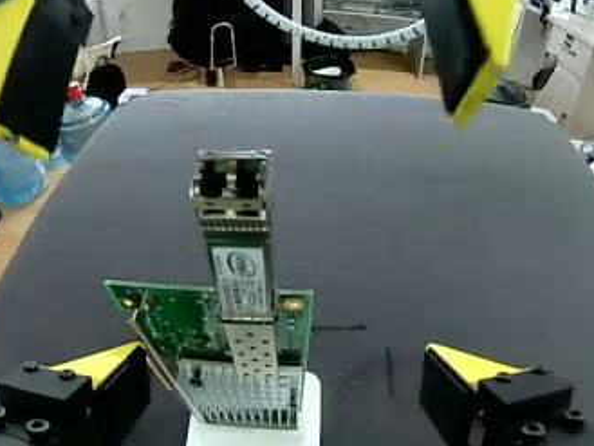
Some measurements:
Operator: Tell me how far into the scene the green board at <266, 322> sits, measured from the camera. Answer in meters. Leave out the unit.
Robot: 0.118
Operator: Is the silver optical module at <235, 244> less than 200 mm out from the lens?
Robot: Yes
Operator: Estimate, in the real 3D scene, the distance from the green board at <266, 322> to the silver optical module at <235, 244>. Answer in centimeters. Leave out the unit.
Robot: 3.4
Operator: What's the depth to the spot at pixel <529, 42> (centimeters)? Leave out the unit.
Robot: 166.7
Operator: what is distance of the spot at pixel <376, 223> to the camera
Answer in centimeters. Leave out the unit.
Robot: 34.0
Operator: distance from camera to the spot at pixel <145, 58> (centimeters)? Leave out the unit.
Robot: 269.1
